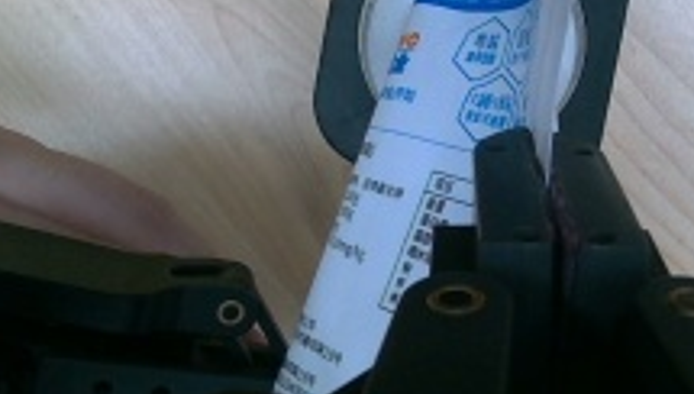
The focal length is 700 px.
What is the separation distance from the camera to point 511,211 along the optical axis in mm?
84

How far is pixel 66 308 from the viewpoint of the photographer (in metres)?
0.14

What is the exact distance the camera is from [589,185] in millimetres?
88

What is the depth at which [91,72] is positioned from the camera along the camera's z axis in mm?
277

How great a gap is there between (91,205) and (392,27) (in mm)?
86

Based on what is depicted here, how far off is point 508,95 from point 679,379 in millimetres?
84

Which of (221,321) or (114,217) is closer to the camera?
(221,321)

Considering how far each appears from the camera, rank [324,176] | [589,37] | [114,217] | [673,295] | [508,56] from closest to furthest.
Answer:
[673,295] < [508,56] < [589,37] < [114,217] < [324,176]

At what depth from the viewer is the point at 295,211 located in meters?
0.27

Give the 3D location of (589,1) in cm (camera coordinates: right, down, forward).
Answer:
(6.0, -4.8, 16.4)

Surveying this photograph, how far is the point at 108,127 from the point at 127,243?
0.10m

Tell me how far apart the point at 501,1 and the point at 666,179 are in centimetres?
14.0

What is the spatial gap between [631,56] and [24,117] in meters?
0.23

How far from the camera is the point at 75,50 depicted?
27.7 centimetres

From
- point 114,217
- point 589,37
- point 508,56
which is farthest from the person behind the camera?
point 114,217

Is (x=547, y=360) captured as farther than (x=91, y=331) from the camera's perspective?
No

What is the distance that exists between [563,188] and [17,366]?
105 millimetres

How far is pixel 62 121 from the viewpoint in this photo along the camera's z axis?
0.28 meters

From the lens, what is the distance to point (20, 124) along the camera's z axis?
28.3cm

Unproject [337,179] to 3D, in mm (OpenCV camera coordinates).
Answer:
(-2, -7, 264)

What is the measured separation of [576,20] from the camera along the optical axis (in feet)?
0.55

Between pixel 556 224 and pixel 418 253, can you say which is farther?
pixel 418 253

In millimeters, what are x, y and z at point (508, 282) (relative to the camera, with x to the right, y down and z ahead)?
(19, 10, 79)
